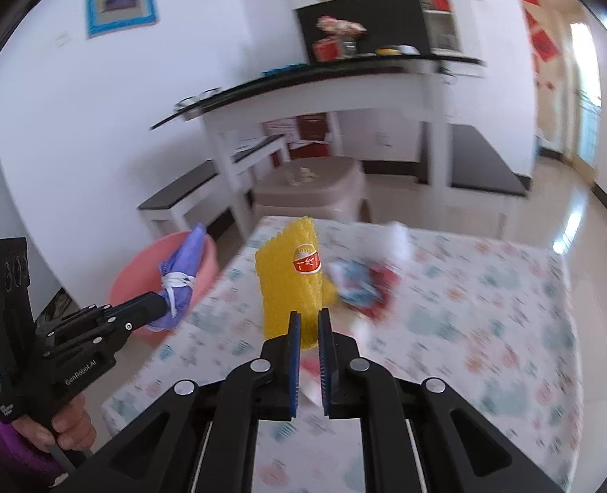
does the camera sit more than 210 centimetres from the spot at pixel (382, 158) nope
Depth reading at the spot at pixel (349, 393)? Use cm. 6.5 centimetres
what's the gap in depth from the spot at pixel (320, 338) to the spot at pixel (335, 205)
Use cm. 50.0 centimetres
